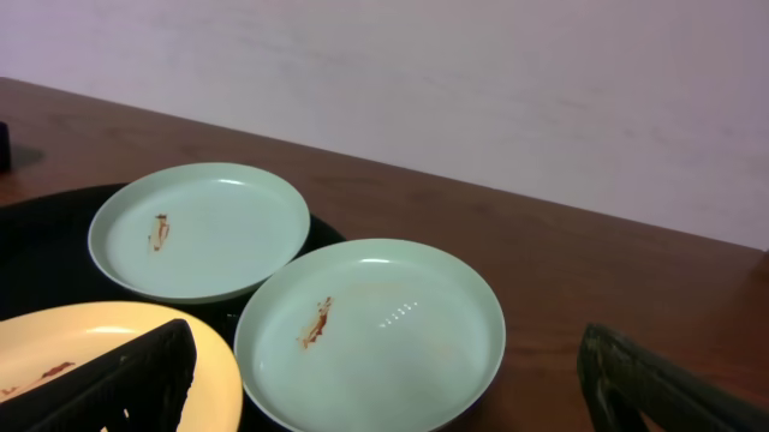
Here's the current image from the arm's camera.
Given the gripper's current pointing direction, how far ahead of the fingertips is the yellow plate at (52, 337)?
A) 37.2 cm
B) 67.0 cm
C) 11.5 cm
D) 20.7 cm
C)
For alignment with the yellow plate, is a rightward move of the end effector required?
A) Yes
B) No
B)
